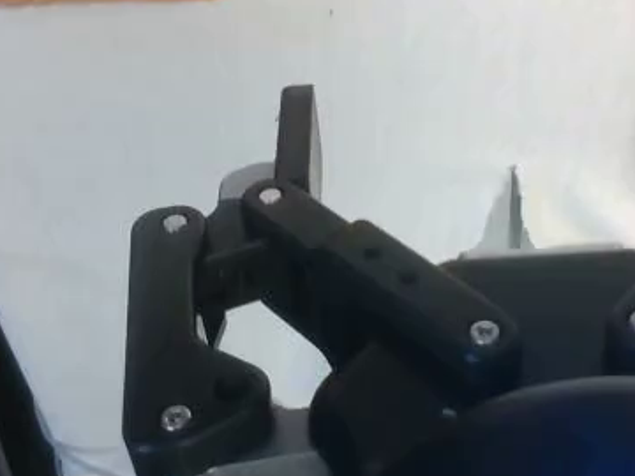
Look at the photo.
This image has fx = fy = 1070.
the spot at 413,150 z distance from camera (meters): 0.688
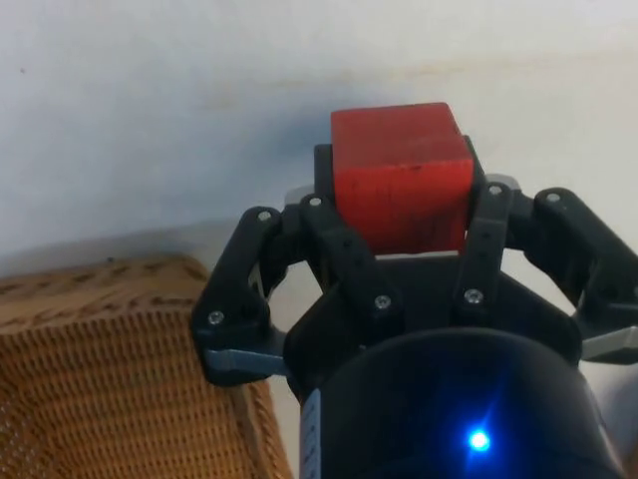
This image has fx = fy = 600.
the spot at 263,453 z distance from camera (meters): 0.373
